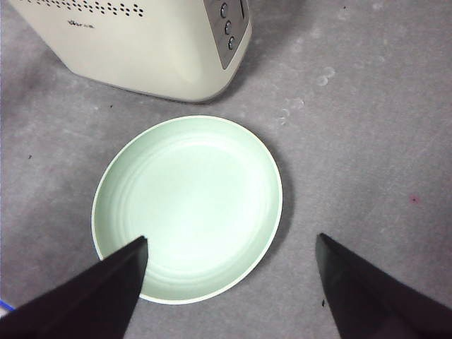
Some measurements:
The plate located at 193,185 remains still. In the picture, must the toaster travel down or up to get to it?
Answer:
down
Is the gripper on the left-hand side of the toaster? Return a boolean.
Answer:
false
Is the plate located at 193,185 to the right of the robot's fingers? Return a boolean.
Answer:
false
